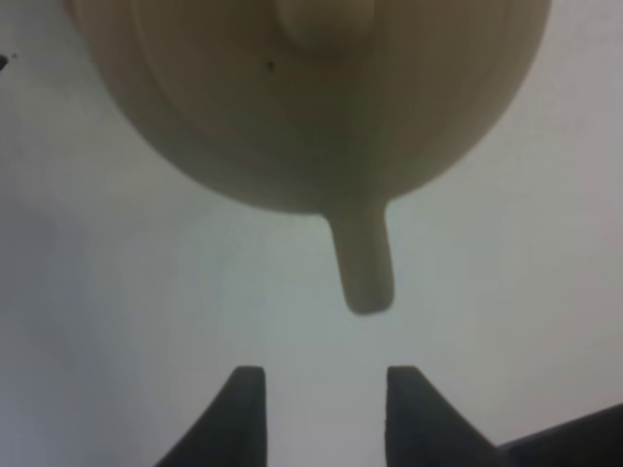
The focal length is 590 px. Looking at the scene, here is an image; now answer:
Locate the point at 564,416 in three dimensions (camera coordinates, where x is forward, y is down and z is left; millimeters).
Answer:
(274, 83, -114)

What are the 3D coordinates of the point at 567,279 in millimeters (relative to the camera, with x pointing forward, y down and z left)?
(225, 16, -95)

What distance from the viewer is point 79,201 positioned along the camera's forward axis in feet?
0.57

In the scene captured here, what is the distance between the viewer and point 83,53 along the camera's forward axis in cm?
15.1

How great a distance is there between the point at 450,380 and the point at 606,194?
9.7 centimetres

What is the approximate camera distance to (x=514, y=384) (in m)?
0.26

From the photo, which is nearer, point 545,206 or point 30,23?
point 30,23

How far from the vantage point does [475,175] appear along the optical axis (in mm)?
192

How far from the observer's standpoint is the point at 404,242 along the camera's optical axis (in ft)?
0.67

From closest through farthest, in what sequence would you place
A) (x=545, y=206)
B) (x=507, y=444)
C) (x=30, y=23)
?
(x=30, y=23) < (x=545, y=206) < (x=507, y=444)

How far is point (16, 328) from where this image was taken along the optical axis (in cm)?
19.9

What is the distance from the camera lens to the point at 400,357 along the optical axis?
23.6 centimetres

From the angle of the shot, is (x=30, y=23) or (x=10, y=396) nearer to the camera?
(x=30, y=23)

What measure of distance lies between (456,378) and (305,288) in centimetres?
8.5

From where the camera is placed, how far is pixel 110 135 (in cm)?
16.6

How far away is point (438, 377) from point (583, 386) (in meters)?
0.07

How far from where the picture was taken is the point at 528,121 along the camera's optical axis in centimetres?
18.3

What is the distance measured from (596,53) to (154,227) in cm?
14.1

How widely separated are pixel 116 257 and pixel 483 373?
155mm

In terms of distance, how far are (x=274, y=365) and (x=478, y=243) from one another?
0.289ft

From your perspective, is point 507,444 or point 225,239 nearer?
point 225,239

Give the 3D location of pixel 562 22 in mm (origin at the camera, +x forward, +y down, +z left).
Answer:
(167, -60, -69)

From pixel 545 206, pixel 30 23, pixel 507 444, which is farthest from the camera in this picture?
pixel 507 444
